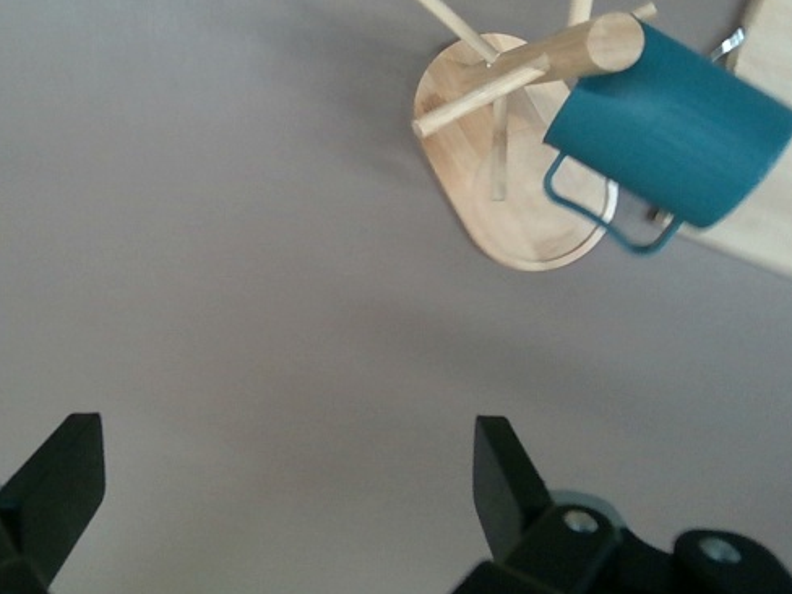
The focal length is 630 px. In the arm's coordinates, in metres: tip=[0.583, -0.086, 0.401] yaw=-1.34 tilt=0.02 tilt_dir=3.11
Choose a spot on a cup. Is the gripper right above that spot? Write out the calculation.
Cup: pixel (674, 127)
Spot straight below the gripper: (320, 233)
Offset right in the picture ~ 0.171 m
Offset up in the picture ~ 0.086 m
Picture right, in the arm's axes = (cos(yaw), sin(yaw)) = (cos(-1.34), sin(-1.34)) = (0.229, -0.973)
Picture up, in the arm's axes = (-sin(yaw), cos(yaw)) = (0.973, 0.229)
Move = offset right * picture right + offset up * picture up = 0.171 * (0.229, -0.973) + 0.086 * (0.973, 0.229) = (0.123, -0.147) m
Target = tip + move = (0.583, -0.086) + (0.123, -0.147) = (0.706, -0.233) m
Length of the move = sqrt(0.123**2 + (-0.147)**2) = 0.192 m
Lined up (within 0.02 m)? 0.192 >= 0.02, so no
